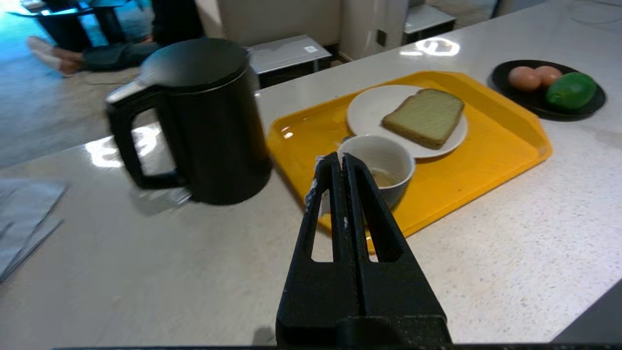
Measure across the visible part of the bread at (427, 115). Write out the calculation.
True size ~ 10.5 cm
Opposite edges: (401, 103), (454, 128)
Size in the image = sqrt((454 - 401)**2 + (128 - 103)**2) = 59 px
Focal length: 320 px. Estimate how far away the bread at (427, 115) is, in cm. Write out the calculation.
Depth = focal length * true size / size in the image = 320 * 10.5 / 59 = 56.9 cm
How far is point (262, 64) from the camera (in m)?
1.907
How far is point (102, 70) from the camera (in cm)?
250.8
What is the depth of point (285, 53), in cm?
199.2
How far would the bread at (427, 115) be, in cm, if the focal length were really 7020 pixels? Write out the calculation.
Depth = focal length * true size / size in the image = 7020 * 10.5 / 59 = 1249.3 cm
